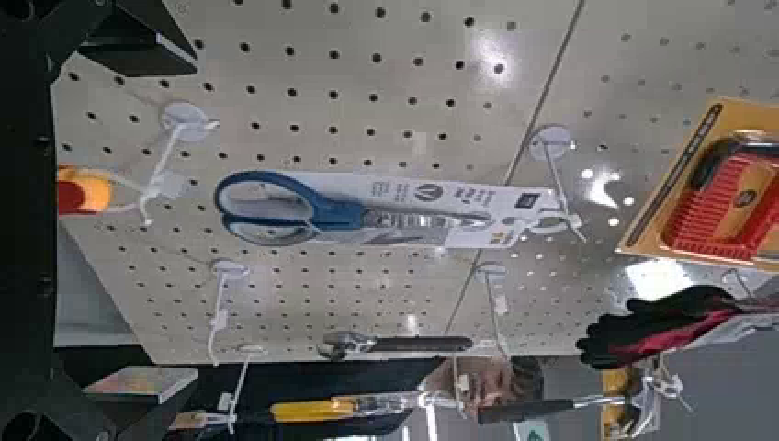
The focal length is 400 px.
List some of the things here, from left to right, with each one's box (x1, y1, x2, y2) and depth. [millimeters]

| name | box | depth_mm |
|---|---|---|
| orange and yellow handle | [57, 165, 112, 215] | 225 |
| white pegboard hook | [90, 103, 220, 226] | 290 |
| white pegboard hook | [208, 259, 250, 366] | 413 |
| white pegboard hook | [213, 344, 268, 434] | 489 |
| blue-handled scissors | [215, 171, 491, 246] | 247 |
| white pegboard hook | [474, 261, 511, 358] | 449 |
| white pegboard hook | [529, 125, 586, 243] | 328 |
| black and red glove | [577, 287, 742, 369] | 394 |
| white pegboard hook | [645, 358, 693, 413] | 567 |
| red and black tool | [661, 132, 779, 261] | 261 |

